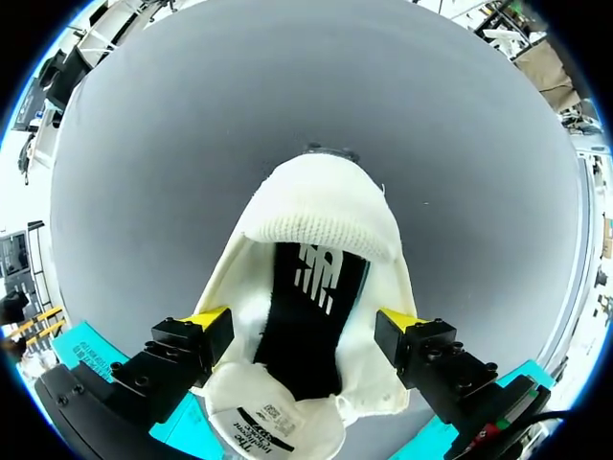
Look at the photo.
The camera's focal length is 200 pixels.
When you look at this photo, can you tell me which of the two, the spot at pixel 170,261 or the spot at pixel 154,366, is positioned farther away from the camera that took it? Use a full sentence. Of the two, the spot at pixel 170,261 and the spot at pixel 154,366, the farther is the spot at pixel 170,261.
please estimate depth for the spot at pixel 248,165
Use a full sentence. The camera's distance to the spot at pixel 248,165 comes out to 16.0 centimetres.
What distance is the spot at pixel 152,187 from the camera at? Use a full sentence. Looking through the camera, the spot at pixel 152,187 is about 16.7 centimetres away.
what depth is the spot at pixel 456,224 at
Use a full sentence. Measured from the camera, the spot at pixel 456,224 is 15.6 centimetres away.
depth of the spot at pixel 274,76
Use a full sentence. The scene depth at the spot at pixel 274,76 is 14.7 centimetres.
